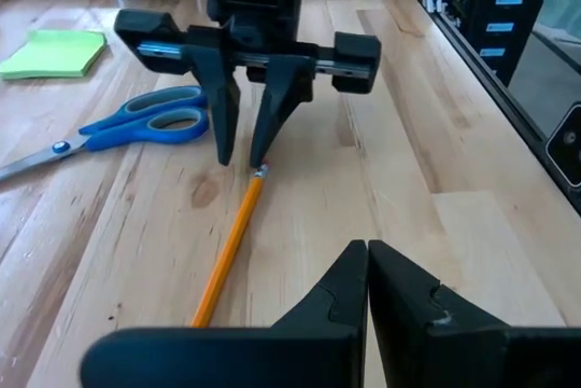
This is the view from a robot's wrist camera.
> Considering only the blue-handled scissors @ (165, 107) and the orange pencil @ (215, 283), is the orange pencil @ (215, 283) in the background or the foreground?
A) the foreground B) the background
A
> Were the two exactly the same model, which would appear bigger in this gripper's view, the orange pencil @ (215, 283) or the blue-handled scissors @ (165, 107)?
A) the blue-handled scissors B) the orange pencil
B
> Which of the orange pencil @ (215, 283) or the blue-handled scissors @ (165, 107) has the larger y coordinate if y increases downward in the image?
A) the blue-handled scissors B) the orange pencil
B
